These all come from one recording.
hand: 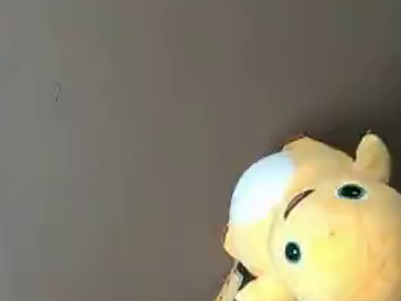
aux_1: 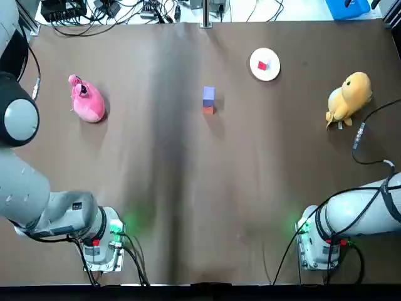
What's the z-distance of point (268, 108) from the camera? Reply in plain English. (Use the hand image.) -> The picture puts point (268, 108) at a depth of 63 centimeters.
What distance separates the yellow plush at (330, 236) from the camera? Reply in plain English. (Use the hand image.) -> The distance from the camera to the yellow plush at (330, 236) is 42 centimeters.
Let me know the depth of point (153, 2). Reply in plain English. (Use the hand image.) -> Point (153, 2) sits 60 centimeters from the camera.
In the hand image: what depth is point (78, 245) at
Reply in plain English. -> Point (78, 245) sits 61 centimeters from the camera.
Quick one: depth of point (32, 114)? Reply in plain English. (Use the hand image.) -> The range from the camera to point (32, 114) is 59 centimeters.
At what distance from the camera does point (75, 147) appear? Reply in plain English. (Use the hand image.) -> From where the picture was taken, point (75, 147) is about 60 centimeters away.
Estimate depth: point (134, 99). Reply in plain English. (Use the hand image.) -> The camera sees point (134, 99) at a depth of 61 centimeters.
